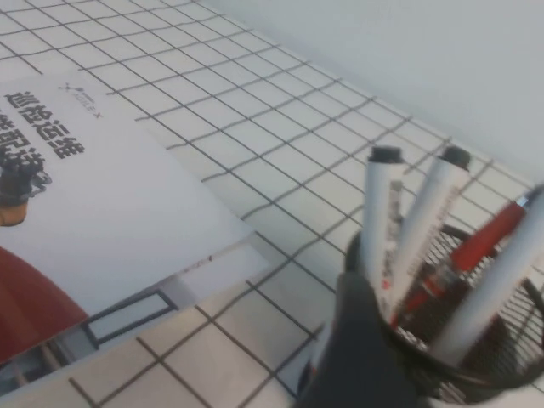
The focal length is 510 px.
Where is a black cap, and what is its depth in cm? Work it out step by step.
Location: (454, 155)
Edge pixels: (444, 150), (469, 161)
Span in pixels = √((469 − 444)² + (161 − 150)²) = 27 px
Physical span ≈ 1.2 cm
Depth = focal length × physical span / span in pixels = 510 × 1.2 / 27 = 22.7 cm
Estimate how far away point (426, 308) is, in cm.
25.5
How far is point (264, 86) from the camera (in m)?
0.547
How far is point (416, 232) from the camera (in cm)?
24.0
